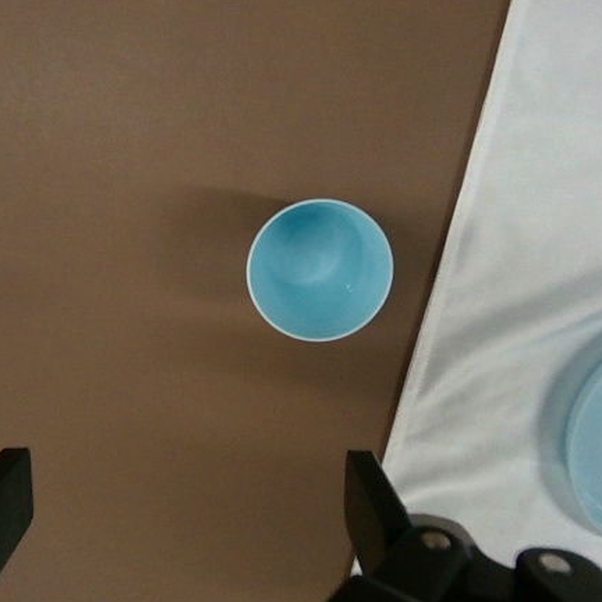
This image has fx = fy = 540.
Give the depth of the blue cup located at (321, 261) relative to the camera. The blue cup located at (321, 261) appears at a camera distance of 36.5 cm.
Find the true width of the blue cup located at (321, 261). The blue cup located at (321, 261) is roughly 8.5 cm across.
